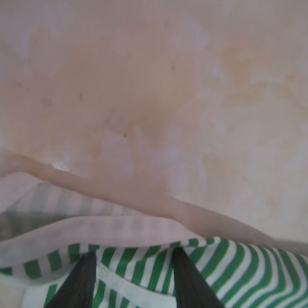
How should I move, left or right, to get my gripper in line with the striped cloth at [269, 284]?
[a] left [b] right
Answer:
b
